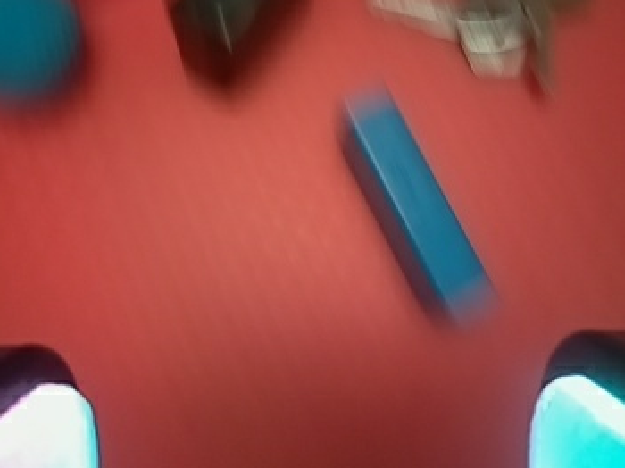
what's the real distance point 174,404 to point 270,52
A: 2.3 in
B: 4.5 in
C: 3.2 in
B: 4.5 in
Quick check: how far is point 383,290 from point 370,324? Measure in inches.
0.4 in
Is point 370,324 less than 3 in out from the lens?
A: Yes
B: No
B: No
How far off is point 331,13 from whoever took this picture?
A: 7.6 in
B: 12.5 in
A: 7.6 in
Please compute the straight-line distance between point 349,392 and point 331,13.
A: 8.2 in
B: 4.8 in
B: 4.8 in
